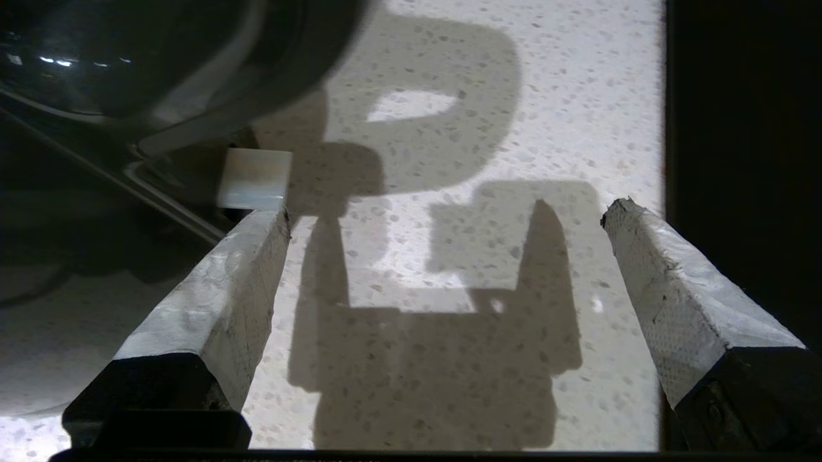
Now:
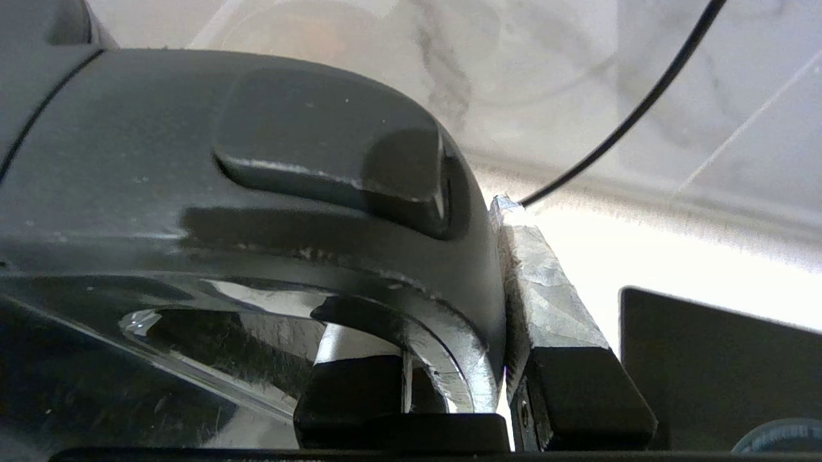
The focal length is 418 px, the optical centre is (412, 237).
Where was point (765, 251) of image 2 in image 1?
out of view
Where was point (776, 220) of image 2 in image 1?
out of view
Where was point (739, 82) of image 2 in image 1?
out of view
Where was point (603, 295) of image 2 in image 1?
out of view
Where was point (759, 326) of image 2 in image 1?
out of view
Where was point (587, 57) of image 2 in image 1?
out of view
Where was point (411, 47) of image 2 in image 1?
out of view
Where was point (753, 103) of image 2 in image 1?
out of view
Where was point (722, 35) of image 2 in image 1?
out of view
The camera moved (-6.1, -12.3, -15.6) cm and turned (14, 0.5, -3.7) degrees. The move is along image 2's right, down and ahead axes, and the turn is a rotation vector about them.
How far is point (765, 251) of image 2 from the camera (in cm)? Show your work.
Match in image 1: out of view, so can't triangulate
Depth ≈ 39.6 cm
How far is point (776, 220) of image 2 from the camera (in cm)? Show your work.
Match in image 1: out of view, so can't triangulate
Depth ≈ 37.7 cm
